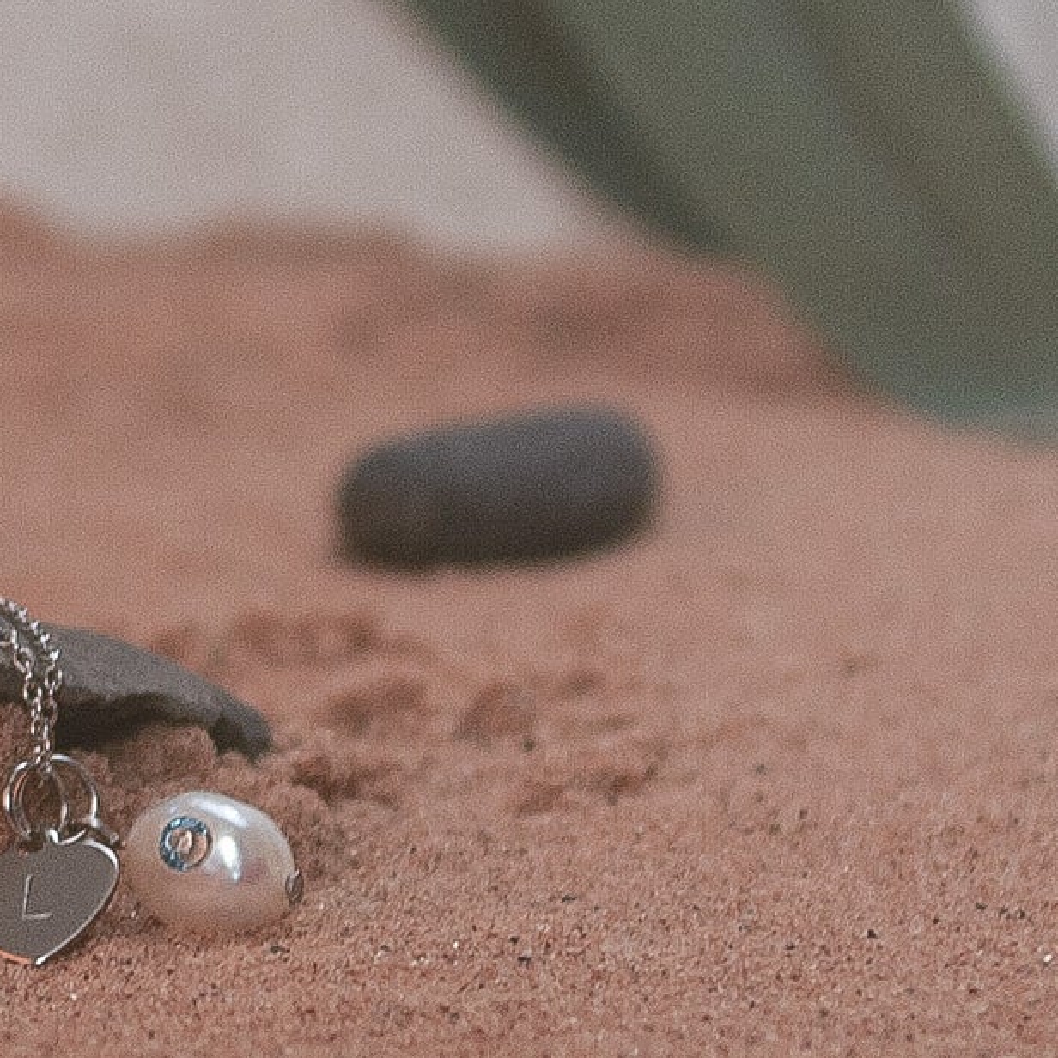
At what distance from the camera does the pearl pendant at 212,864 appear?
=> Around 8.9 inches.
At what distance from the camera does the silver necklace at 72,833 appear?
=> Around 9.2 inches.
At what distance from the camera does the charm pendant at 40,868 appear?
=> Around 9.1 inches.
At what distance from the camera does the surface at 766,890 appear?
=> Around 9.0 inches.
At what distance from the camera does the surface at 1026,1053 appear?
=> Around 8.1 inches.
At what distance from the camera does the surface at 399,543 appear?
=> Around 12.1 inches.
